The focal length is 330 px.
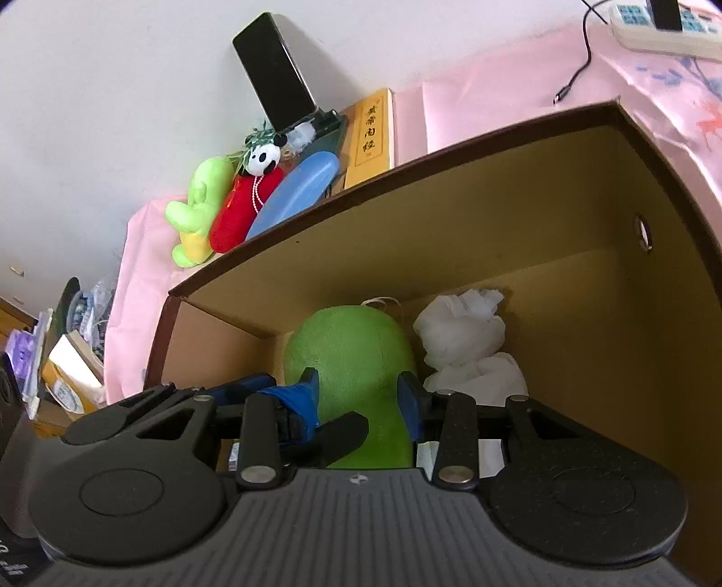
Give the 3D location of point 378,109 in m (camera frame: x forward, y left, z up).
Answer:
(0.392, -0.022, 0.243)

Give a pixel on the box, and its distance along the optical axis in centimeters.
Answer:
(451,190), 15.4 centimeters

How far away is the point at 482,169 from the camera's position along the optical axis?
5.55 inches

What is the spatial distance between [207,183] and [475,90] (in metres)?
0.406

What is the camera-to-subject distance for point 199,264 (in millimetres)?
504

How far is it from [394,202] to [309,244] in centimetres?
5.7

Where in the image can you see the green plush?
(352,357)

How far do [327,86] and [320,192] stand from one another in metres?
0.197

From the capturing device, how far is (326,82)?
0.408 m

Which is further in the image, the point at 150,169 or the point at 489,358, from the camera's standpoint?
the point at 150,169

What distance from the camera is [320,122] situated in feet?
1.406

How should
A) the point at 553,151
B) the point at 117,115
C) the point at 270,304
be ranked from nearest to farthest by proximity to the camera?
the point at 553,151 < the point at 270,304 < the point at 117,115

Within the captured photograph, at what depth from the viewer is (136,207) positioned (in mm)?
628

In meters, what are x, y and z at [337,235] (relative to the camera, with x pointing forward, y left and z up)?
(0.186, 0.013, 0.034)

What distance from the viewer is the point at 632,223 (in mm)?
123

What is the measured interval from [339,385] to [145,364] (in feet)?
1.734

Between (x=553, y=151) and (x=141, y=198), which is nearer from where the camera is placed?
(x=553, y=151)

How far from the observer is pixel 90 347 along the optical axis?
1.869 ft

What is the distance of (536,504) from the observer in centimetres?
4.5
